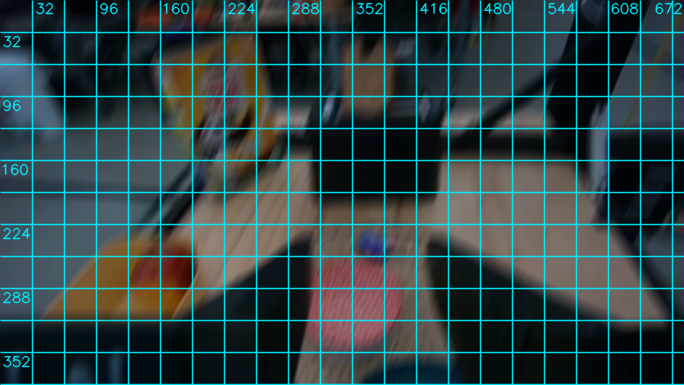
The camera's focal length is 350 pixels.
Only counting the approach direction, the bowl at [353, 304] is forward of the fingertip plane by 229mm.
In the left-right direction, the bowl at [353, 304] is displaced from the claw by 1mm left.
